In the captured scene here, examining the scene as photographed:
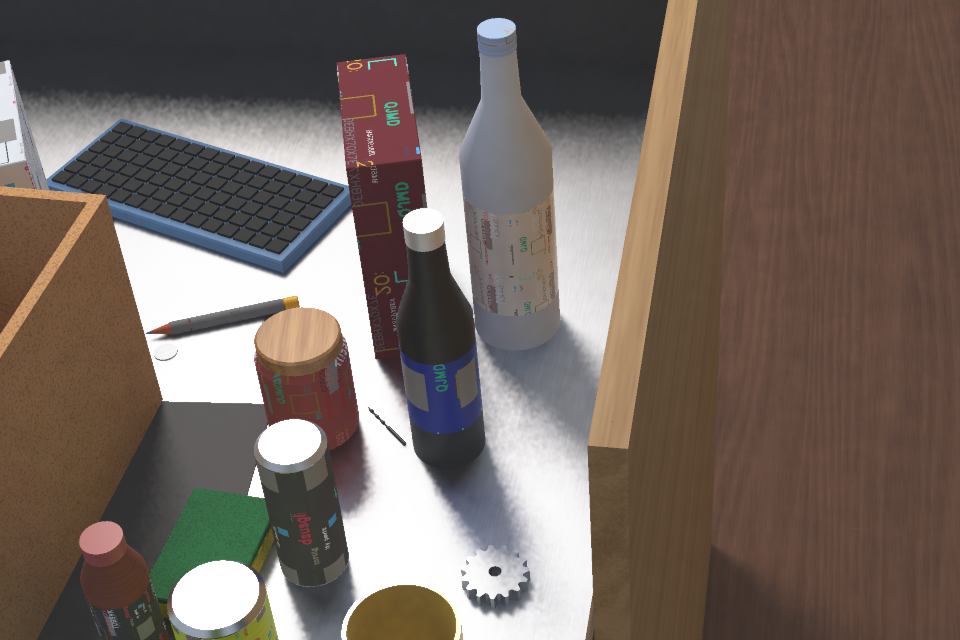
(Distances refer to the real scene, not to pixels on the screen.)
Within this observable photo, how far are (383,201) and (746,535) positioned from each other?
114.3 cm

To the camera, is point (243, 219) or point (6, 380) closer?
point (6, 380)

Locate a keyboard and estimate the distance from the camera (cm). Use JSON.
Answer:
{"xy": [205, 193], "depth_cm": 157.8}

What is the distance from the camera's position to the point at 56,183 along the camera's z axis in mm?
1614

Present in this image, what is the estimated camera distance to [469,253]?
1.361m

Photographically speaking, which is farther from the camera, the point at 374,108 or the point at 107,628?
the point at 374,108

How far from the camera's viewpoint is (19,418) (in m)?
1.135

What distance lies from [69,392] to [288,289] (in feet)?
1.043

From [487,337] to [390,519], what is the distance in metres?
0.215

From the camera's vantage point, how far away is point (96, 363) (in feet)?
4.091

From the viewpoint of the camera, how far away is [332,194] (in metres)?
1.562

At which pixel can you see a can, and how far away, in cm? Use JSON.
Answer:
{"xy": [302, 502], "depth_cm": 114.8}

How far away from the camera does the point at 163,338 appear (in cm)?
144.4

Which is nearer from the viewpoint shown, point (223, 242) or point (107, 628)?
point (107, 628)

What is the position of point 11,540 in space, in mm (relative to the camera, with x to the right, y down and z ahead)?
(-334, 157, 1140)

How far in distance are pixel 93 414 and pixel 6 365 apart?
149mm

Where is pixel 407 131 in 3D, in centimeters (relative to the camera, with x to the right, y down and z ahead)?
(-5.9, -15.3, 129.9)

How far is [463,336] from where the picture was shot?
3.990 ft

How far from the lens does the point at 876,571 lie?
7.206 ft
